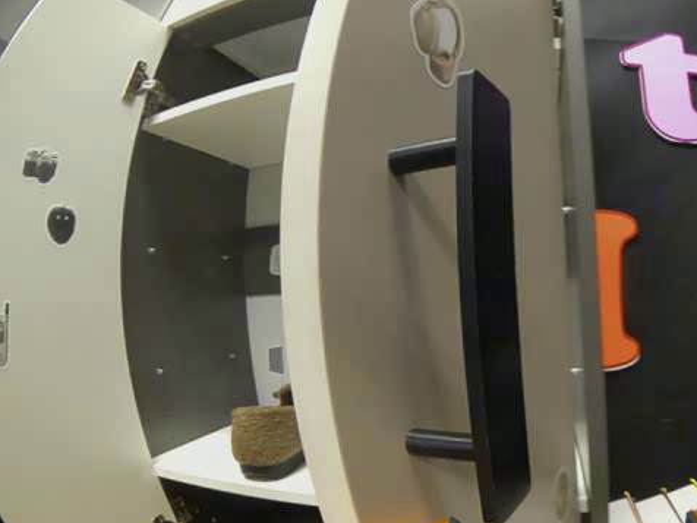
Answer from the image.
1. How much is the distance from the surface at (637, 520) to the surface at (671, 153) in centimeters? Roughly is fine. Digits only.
77
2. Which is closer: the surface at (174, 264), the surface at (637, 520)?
surface at (637, 520)
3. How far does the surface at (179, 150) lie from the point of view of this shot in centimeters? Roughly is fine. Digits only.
69
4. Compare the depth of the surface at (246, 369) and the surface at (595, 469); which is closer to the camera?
surface at (595, 469)
